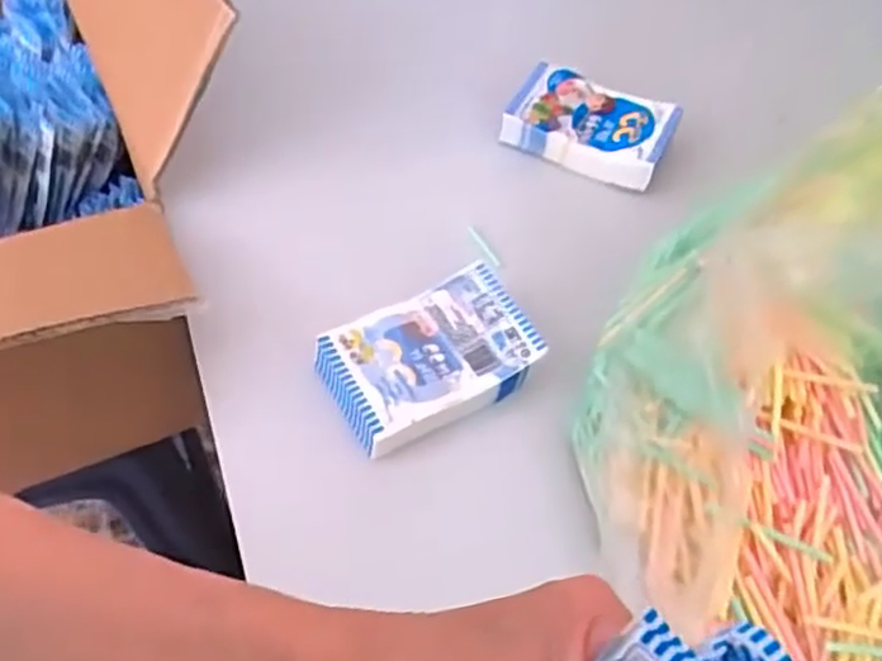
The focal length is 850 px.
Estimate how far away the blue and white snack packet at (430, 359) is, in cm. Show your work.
Opposite edges: (335, 403), (525, 314)
Physical size ≈ 11.0 cm
Apparent size = sqrt((525 - 335)^2 + (403 - 314)^2) = 210 px
Depth = focal length * physical size / apparent size = 850 * 11.0 / 210 = 44.5 cm
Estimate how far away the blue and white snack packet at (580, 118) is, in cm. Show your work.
Opposite edges: (510, 101), (664, 153)
Physical size ≈ 10.7 cm
Apparent size = sqrt((664 - 510)^2 + (153 - 101)^2) = 163 px
Depth = focal length * physical size / apparent size = 850 * 10.7 / 163 = 55.8 cm
